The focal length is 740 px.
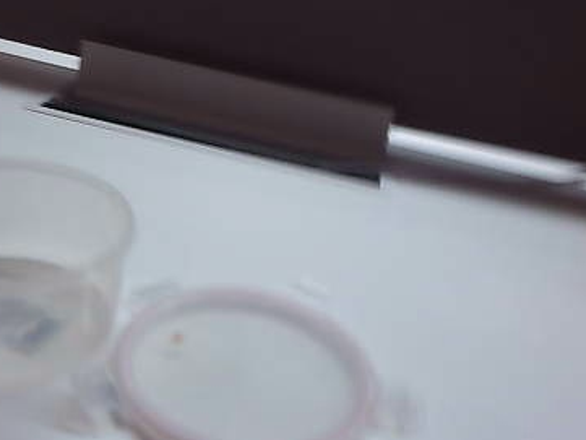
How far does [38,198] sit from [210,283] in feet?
0.441

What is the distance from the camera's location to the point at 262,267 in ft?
1.854

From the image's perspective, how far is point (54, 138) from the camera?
704 mm

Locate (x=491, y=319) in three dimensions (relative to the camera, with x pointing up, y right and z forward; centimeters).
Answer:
(-7.2, 14.5, 55.9)

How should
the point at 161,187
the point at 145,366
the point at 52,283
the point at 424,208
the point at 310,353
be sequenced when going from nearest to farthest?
the point at 52,283 → the point at 145,366 → the point at 310,353 → the point at 161,187 → the point at 424,208

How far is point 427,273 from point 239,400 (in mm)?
233

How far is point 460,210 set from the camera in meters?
0.722

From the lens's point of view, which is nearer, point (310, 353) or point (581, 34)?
point (310, 353)

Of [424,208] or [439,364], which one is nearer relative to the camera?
[439,364]

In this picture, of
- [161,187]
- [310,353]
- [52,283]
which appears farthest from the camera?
[161,187]

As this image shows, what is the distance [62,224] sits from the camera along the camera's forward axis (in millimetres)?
509

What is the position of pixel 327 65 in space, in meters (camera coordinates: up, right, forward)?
(0.172, 0.038, 0.817)

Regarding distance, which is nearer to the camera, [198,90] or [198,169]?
[198,169]

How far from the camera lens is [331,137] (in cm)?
82.1

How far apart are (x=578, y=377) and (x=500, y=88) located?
0.379m

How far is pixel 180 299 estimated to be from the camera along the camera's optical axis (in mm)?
493

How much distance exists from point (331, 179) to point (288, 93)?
13.0 cm

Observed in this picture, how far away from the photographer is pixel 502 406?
1.536 feet

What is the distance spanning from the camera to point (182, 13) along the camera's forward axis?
0.814 meters

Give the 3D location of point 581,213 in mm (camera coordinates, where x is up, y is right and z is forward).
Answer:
(7, 290, 769)

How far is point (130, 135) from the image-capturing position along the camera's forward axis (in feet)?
2.447

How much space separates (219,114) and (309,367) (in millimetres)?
434

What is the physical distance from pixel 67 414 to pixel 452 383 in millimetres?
235
